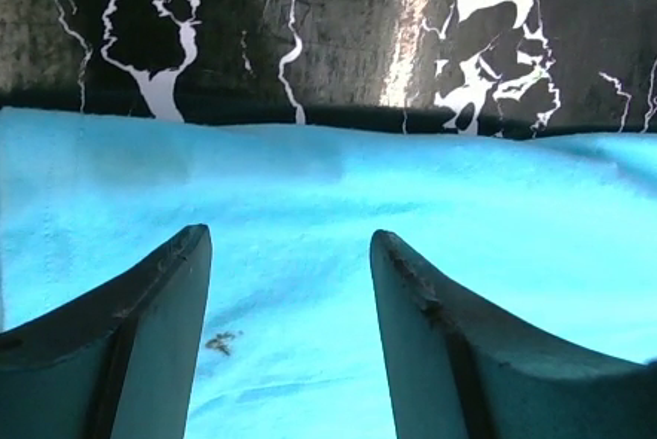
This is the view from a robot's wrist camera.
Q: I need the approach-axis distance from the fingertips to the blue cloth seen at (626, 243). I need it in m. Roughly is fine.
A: Roughly 0.05 m.
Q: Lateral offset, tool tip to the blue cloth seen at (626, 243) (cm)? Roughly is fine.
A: That's 14 cm to the right.
